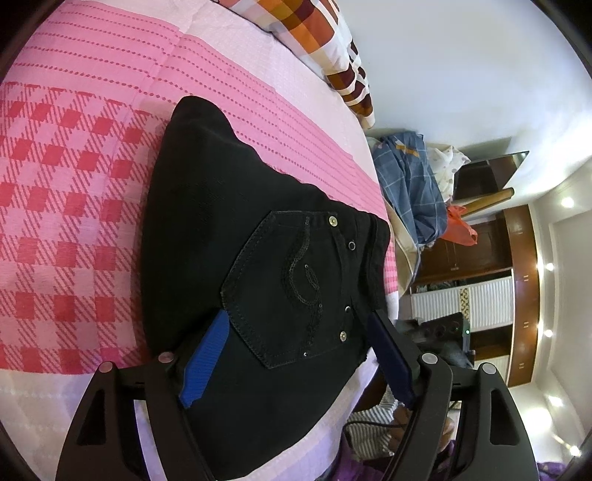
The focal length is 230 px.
How far are the stitched back pocket at pixel (285,289) and the spot at (410,207) from each other?

Straight line: 80.8 centimetres.

is the stitched back pocket at pixel (285,289) behind the spot at (213,158) depth-wise

Yes.

Of the spot at (291,279) and the spot at (241,95), which lies nearer to the camera?

the spot at (291,279)

I need to know: is the spot at (420,393) nearer the camera than the spot at (236,291) is?

Yes.

Depth to the spot at (487,313), please.

It's about 296.2 centimetres away.

What's the camera depth reading for the spot at (410,207)?

The camera is 79.5 centimetres from the spot at (410,207).

